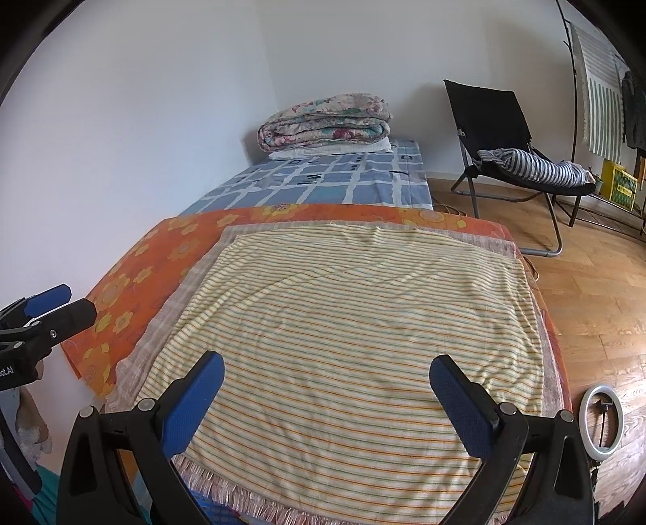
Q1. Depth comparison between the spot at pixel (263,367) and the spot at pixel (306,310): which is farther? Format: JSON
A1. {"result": "spot at pixel (306,310)"}

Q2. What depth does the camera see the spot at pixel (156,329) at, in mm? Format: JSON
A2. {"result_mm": 365}

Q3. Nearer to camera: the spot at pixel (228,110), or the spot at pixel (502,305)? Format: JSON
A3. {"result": "spot at pixel (502,305)"}

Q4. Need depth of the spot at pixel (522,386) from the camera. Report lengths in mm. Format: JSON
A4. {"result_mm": 212}

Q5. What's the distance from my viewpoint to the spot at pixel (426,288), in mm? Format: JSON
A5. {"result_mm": 357}

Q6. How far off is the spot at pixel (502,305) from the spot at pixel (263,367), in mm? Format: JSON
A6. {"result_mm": 355}

